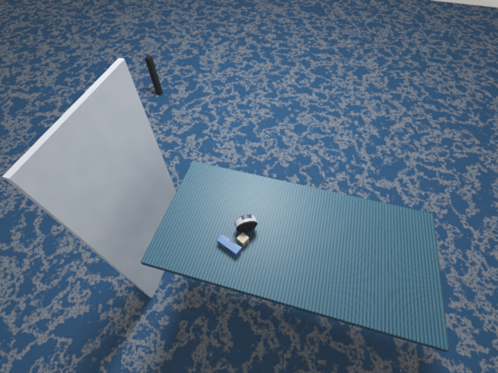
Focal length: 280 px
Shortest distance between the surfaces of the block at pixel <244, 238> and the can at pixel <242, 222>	9 mm
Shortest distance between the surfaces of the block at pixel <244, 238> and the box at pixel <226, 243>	14 mm
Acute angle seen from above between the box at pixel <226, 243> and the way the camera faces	54°
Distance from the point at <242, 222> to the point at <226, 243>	101 mm
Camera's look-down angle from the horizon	55°
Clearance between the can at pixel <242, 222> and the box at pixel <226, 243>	42 mm
